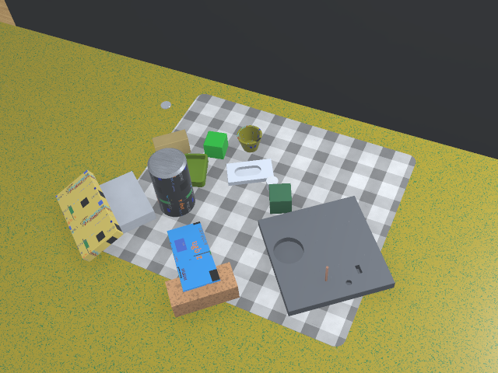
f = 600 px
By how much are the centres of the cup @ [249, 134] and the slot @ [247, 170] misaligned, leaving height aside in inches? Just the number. 2.7
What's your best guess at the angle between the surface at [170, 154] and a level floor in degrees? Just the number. 0
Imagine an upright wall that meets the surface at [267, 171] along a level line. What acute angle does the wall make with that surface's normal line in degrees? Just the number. 0
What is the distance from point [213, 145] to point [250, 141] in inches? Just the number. 3.3
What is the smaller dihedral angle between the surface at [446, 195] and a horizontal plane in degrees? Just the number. 0
